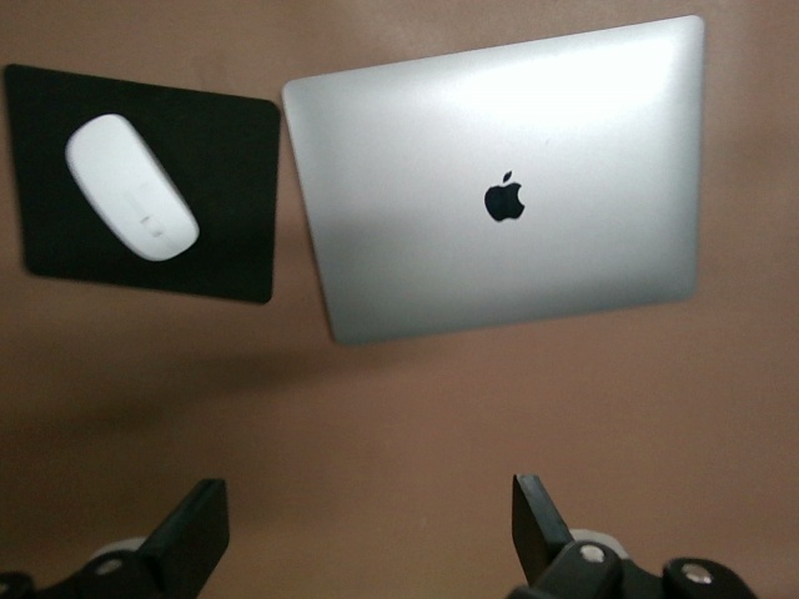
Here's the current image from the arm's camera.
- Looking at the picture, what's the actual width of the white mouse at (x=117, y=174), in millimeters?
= 60
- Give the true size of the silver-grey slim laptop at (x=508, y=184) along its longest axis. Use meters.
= 0.302
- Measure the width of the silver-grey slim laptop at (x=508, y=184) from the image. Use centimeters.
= 20.9
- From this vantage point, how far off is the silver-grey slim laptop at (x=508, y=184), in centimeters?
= 37.0
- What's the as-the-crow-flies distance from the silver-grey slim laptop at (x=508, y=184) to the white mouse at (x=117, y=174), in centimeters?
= 29.1
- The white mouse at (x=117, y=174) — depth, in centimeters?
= 35.4
